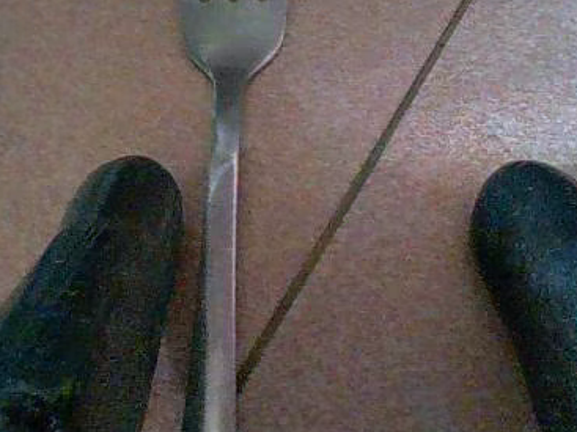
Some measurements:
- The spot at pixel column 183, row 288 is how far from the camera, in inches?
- 4.1in
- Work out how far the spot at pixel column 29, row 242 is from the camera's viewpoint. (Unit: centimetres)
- 10.9cm
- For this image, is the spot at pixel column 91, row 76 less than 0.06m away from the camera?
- No
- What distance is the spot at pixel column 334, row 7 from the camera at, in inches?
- 5.2in
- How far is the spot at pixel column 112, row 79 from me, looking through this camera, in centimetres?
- 12.4cm
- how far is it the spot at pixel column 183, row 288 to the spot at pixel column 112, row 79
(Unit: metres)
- 0.047m
